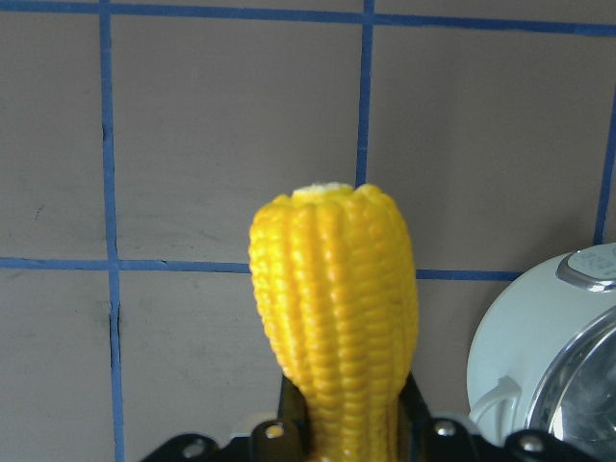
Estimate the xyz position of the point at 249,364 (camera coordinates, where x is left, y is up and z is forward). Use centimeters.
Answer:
(6.4, -13.8, 45.7)

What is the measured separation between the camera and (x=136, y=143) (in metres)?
0.420

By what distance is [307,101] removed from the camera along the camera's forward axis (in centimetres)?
41.6

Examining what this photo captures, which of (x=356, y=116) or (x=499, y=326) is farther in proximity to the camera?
(x=356, y=116)

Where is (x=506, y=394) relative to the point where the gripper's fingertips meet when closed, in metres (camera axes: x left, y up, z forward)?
(-0.135, -0.065, 0.174)

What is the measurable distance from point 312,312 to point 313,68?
1.092 ft

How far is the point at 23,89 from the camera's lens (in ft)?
1.346

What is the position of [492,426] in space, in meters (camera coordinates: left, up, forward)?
(-0.146, -0.159, 0.360)

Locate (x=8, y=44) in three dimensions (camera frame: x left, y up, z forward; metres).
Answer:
(0.278, 0.169, 0.404)

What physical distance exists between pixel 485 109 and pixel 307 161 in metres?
0.175

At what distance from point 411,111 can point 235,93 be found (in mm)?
165

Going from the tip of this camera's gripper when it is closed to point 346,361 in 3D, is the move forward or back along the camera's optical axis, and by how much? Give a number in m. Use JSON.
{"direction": "back", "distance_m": 0.032}

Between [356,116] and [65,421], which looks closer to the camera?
[356,116]

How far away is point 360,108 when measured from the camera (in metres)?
0.417

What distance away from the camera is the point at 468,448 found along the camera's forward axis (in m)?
0.105

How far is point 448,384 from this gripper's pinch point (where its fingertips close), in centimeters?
34.6

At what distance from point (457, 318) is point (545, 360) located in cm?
12.9

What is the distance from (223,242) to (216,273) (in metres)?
0.033

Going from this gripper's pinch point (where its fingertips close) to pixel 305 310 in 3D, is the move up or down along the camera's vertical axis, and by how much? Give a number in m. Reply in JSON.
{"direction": "up", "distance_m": 0.036}

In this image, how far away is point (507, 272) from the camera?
445mm

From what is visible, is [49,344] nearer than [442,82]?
No

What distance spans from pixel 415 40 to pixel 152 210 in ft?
0.964

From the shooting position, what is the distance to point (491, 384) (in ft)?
1.217

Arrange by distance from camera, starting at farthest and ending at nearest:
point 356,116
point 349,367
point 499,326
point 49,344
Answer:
point 49,344
point 356,116
point 499,326
point 349,367

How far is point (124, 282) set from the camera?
441 mm

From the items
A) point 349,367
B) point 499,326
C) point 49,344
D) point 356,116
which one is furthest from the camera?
point 49,344

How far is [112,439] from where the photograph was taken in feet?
1.539
